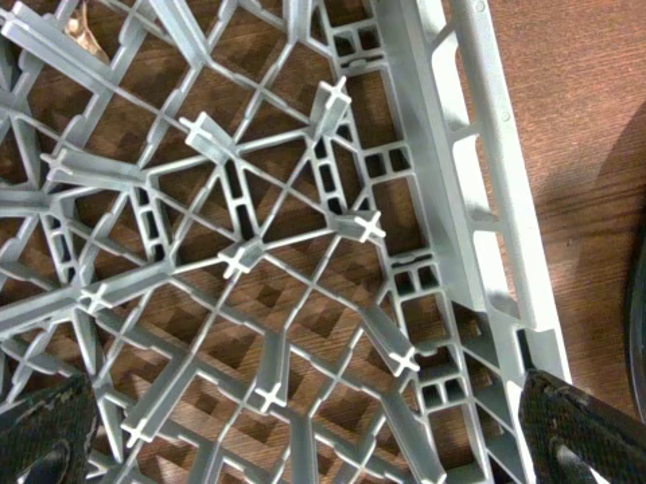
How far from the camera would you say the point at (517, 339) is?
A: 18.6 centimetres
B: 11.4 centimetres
A
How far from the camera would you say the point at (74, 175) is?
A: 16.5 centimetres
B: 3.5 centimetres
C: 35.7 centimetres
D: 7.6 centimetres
A
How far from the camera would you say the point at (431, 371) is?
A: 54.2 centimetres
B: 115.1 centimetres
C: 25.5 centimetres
C
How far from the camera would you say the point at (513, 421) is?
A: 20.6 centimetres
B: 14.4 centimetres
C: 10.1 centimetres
A
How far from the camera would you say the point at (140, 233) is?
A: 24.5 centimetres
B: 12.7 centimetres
A
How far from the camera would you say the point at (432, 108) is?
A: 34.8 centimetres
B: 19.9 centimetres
B
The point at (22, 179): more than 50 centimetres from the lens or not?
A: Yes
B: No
B
